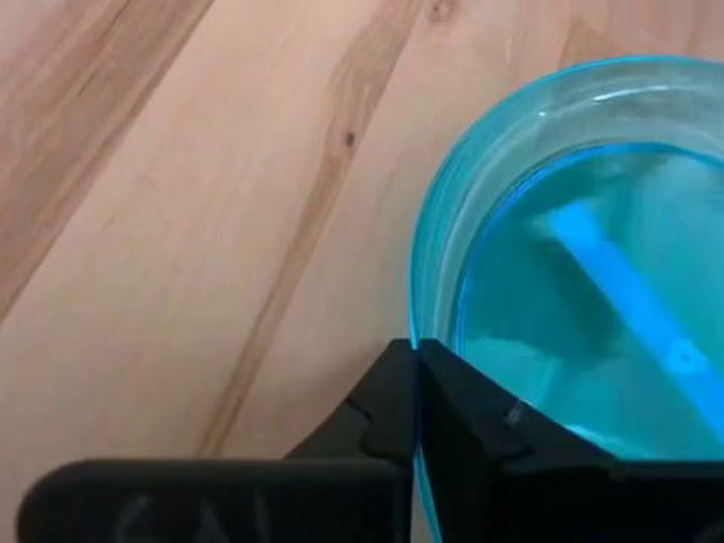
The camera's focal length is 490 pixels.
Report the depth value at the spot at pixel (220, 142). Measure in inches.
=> 3.9
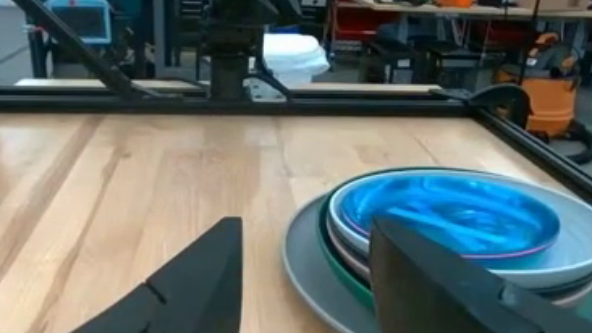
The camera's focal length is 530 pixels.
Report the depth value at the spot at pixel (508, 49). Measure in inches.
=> 139.5
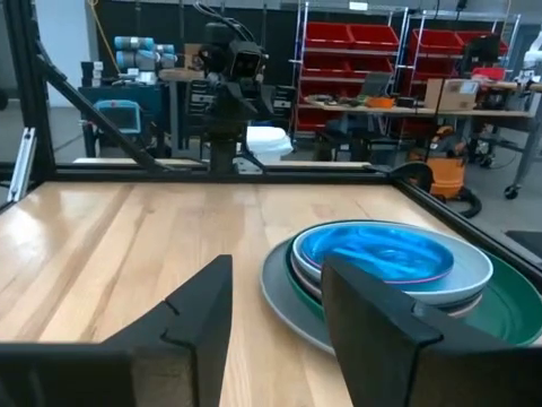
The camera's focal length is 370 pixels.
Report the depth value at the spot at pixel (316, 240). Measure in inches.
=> 17.0
